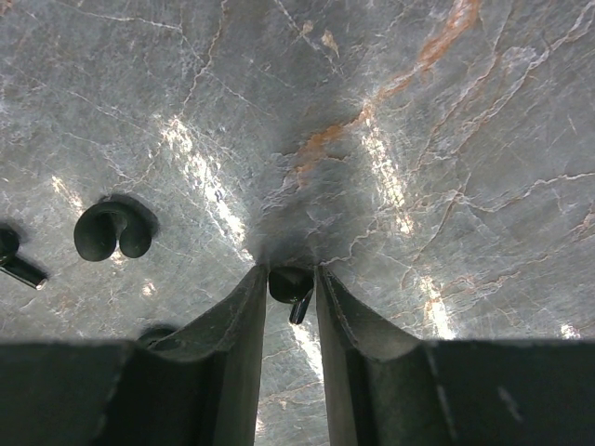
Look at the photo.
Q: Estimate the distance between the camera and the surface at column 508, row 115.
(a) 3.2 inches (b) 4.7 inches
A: b
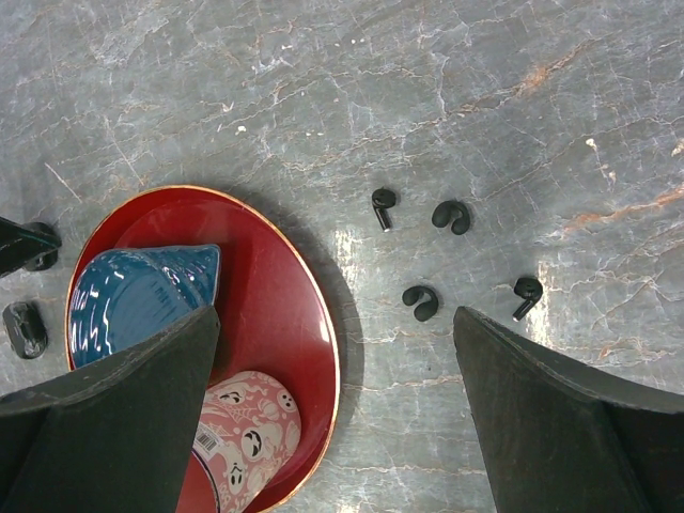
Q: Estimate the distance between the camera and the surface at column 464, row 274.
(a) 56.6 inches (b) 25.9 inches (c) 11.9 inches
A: c
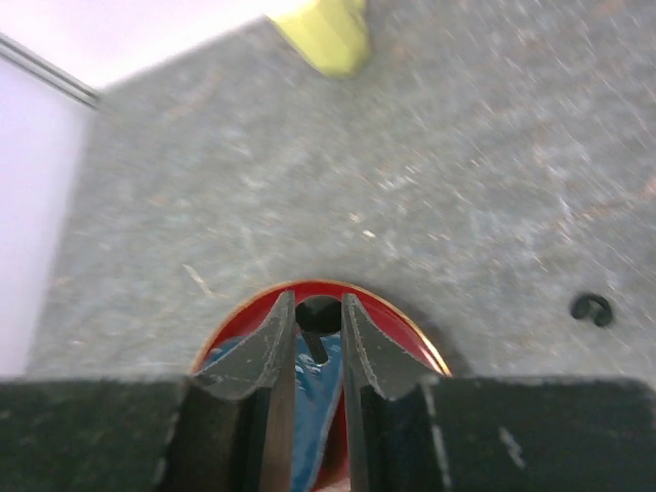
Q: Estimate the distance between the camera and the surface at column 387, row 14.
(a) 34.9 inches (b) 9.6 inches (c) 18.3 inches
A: c
